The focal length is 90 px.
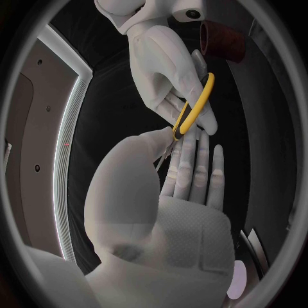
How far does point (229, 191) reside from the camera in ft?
1.244

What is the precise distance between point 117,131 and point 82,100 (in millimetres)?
932

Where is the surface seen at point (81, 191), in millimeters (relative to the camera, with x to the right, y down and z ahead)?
(-765, 319, 688)

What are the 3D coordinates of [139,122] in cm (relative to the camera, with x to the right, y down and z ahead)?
(-11.0, -18.1, 59.9)

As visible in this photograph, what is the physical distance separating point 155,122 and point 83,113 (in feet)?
3.336

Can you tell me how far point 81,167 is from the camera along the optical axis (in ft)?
2.407

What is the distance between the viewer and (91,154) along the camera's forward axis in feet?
2.322

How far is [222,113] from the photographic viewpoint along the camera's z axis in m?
0.446

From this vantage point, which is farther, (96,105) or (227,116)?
(96,105)

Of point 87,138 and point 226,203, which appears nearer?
point 226,203

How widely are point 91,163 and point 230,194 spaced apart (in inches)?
43.10

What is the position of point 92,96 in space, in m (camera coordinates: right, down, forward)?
(-0.812, -0.593, 0.874)

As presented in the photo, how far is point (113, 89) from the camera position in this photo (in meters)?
0.762

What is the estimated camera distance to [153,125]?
56.2 cm

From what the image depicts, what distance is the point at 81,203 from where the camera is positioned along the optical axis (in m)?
0.670

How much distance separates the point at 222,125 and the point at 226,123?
3.3 centimetres

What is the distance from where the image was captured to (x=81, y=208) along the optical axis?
0.659m

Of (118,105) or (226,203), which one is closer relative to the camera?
(226,203)

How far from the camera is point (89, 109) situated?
2.782 ft

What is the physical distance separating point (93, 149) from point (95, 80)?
93.3cm

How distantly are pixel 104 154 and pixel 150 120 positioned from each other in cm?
44.2
